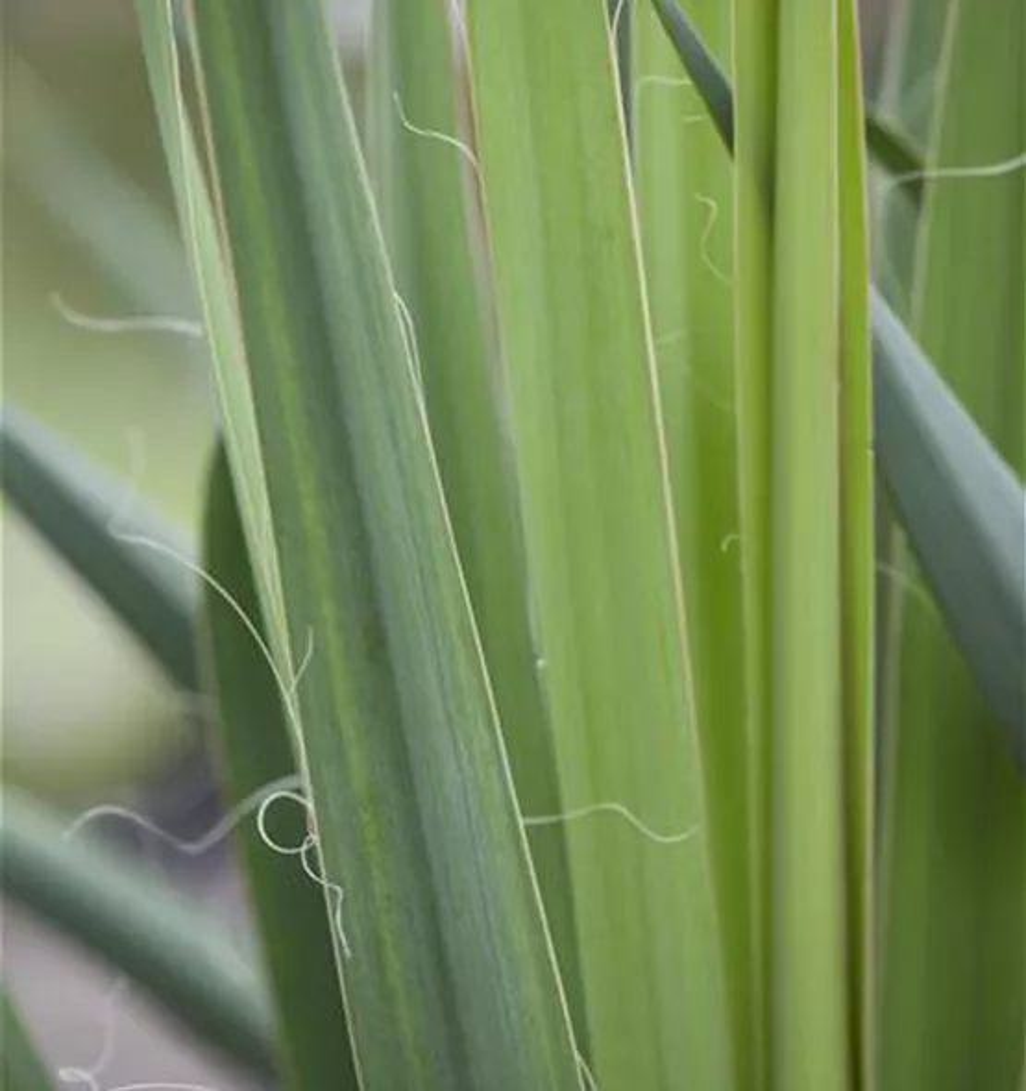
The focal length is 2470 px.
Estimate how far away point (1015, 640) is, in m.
0.39
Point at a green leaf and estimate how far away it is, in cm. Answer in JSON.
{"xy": [956, 518], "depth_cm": 39.6}
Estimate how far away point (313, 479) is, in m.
0.34
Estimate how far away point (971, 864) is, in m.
0.44
